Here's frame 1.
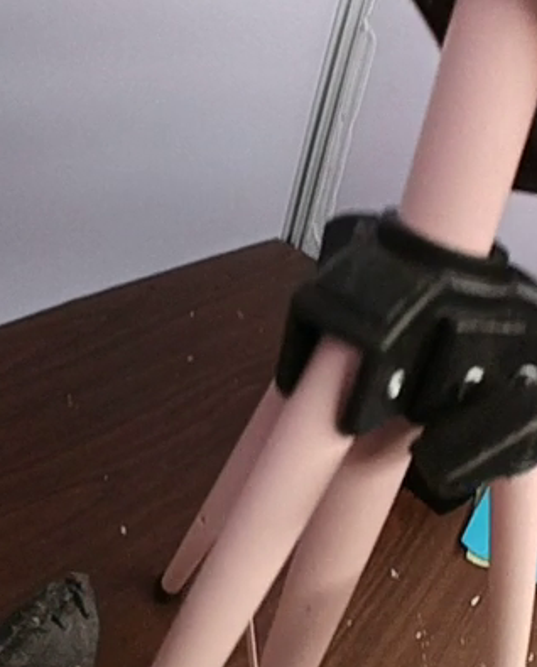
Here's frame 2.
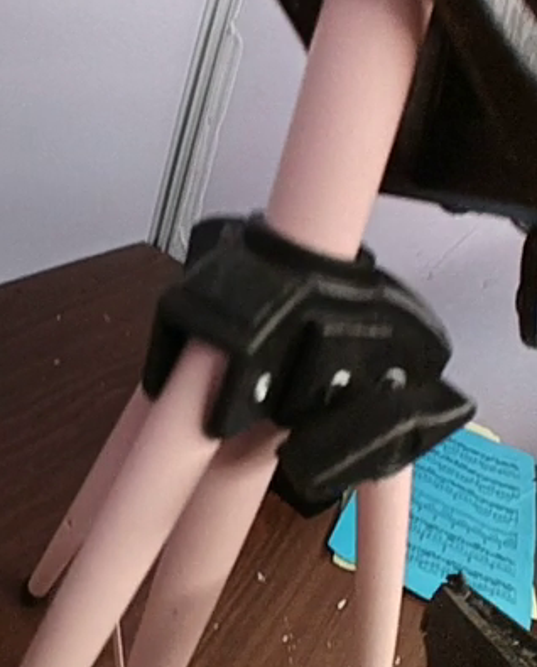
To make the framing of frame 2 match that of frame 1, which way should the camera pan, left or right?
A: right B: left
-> B
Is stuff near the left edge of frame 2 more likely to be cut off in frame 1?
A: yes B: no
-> B
